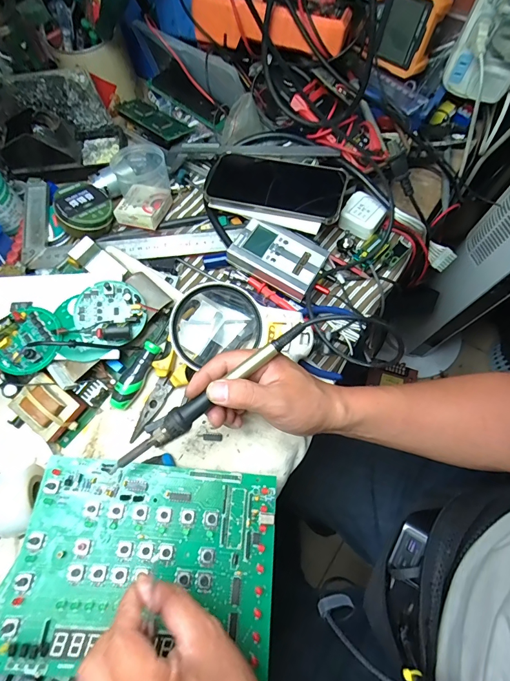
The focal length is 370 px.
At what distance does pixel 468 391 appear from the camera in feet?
1.159

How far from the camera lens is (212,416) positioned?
33.0 cm

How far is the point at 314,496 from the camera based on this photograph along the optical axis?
545 mm

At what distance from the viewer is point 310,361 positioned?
42.4 centimetres

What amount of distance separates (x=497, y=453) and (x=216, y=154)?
0.458 metres

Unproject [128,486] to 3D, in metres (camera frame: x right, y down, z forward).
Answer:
(-0.118, 0.137, 0.350)

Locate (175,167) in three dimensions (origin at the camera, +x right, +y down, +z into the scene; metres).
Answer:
(-0.104, -0.226, 0.487)

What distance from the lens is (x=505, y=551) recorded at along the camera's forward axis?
0.325m

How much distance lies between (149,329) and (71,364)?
8.8 centimetres

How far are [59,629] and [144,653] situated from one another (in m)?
0.122

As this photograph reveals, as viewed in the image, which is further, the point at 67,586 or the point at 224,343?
the point at 224,343

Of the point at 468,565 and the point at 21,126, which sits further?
the point at 21,126

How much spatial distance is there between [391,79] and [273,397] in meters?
0.442

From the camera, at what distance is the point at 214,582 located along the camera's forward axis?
1.070ft

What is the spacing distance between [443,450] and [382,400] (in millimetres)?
80

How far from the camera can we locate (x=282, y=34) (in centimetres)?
42.3

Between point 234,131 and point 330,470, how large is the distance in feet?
1.560

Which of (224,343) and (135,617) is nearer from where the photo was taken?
(135,617)

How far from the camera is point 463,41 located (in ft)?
1.428

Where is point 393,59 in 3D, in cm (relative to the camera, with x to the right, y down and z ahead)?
(17.1, -34.7, 46.0)

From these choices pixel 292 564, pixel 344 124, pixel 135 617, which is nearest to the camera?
pixel 135 617

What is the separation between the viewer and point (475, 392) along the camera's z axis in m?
0.353

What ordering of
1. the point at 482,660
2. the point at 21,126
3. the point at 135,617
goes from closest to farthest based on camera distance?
1. the point at 135,617
2. the point at 482,660
3. the point at 21,126
